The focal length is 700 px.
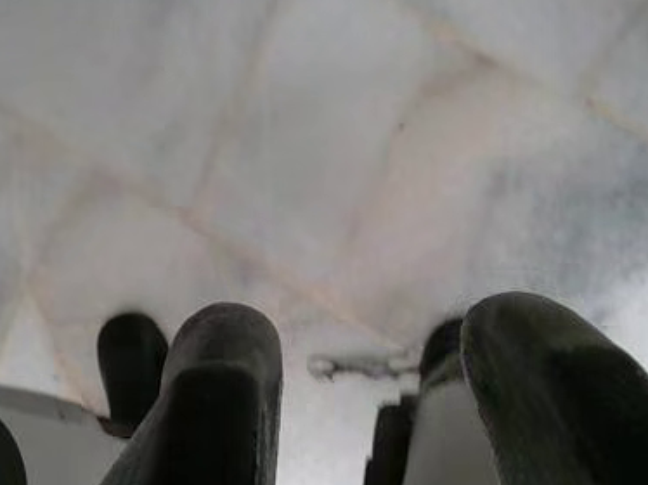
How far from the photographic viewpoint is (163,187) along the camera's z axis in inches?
25.41

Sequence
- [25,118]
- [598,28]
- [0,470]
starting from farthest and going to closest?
[25,118], [598,28], [0,470]

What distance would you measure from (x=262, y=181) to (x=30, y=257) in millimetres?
240

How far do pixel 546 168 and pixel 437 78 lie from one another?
0.119 m

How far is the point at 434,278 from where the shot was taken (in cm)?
61.0

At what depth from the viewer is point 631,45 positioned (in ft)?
1.946

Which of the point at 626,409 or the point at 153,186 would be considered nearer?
the point at 626,409

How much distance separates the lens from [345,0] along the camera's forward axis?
0.627 meters

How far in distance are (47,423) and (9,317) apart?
0.316m

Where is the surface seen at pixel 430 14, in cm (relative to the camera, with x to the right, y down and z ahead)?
(9.0, -19.3, 61.6)

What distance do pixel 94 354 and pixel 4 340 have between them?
0.315 feet

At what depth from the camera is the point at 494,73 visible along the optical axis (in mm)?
607

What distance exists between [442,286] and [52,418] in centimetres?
34.3

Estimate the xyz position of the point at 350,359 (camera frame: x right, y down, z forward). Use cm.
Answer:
(2.3, 10.5, 61.9)

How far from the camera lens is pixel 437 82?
614mm

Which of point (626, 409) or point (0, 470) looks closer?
point (626, 409)

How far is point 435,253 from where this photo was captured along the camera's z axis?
610 mm

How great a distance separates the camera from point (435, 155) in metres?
0.613

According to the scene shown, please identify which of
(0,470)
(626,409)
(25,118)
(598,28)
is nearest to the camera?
(626,409)

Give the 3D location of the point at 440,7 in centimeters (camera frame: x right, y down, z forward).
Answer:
(9.8, -19.8, 61.5)

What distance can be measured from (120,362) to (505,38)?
17.27 inches

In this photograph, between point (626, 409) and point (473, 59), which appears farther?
point (473, 59)

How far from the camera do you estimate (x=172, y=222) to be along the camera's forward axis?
2.112 ft
